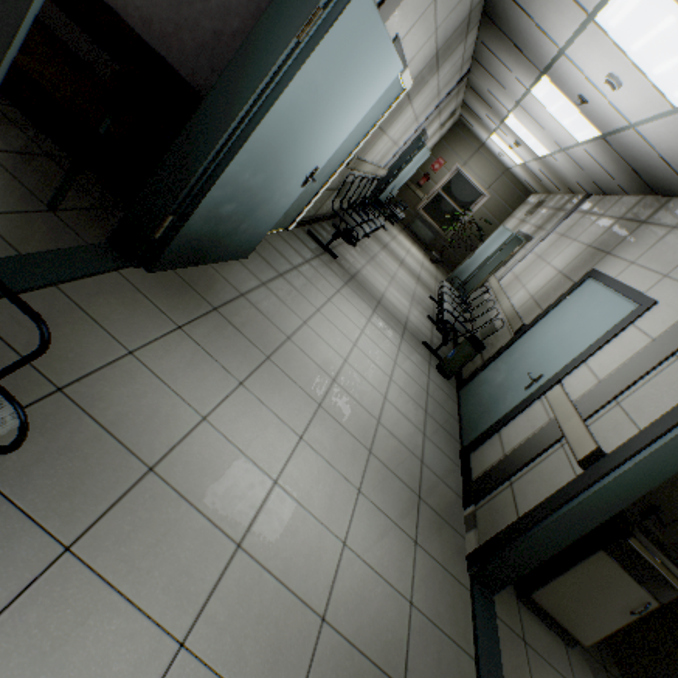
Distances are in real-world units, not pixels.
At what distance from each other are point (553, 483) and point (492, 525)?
54 centimetres

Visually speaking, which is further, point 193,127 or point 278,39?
point 193,127

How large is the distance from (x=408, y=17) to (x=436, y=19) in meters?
0.85

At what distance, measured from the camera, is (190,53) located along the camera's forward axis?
3.46m

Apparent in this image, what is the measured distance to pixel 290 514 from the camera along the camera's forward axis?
253 centimetres

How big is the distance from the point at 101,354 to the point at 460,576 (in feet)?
8.42

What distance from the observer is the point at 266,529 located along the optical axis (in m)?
2.33

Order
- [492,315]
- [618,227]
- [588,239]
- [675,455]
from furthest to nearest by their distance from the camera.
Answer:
[492,315] > [588,239] > [618,227] > [675,455]

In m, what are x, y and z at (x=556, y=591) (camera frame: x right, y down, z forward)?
(1.53, 1.78, 3.41)

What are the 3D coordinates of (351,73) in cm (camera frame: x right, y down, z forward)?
(9, -169, 319)

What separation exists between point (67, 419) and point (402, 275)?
8099 mm

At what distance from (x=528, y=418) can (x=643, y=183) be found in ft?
11.9

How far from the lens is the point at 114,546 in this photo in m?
1.78

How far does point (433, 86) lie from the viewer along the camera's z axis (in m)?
6.90

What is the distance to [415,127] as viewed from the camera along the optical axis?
28.0 feet

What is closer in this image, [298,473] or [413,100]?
[298,473]

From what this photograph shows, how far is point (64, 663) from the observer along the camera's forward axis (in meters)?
1.43

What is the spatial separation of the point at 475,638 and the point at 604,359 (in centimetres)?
242

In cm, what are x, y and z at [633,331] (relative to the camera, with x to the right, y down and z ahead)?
(242, -6, 398)

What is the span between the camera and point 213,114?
9.07ft

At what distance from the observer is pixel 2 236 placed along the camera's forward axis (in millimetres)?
2541

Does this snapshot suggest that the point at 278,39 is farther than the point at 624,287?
No

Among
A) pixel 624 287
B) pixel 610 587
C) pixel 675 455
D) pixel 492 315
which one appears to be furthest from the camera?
pixel 492 315
